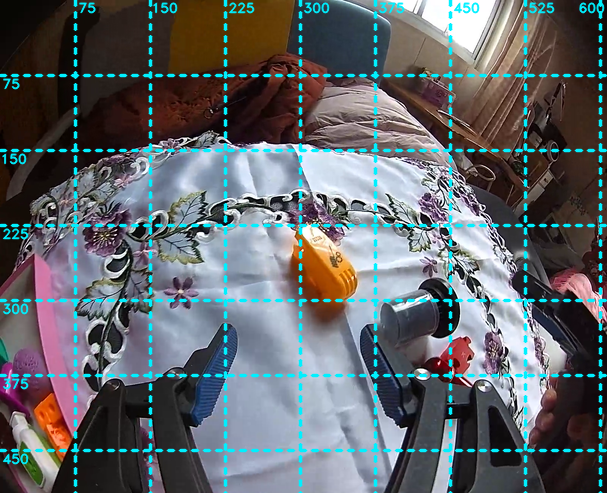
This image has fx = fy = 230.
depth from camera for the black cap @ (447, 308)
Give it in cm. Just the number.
16.9
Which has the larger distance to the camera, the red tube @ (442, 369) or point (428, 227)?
point (428, 227)
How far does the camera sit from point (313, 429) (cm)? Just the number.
14.0
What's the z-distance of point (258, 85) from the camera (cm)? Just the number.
41.3
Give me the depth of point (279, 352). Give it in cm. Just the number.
16.7
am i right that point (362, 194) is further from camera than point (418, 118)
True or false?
False.
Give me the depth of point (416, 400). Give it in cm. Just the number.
6.2
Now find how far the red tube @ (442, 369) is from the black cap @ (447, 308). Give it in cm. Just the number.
5.7
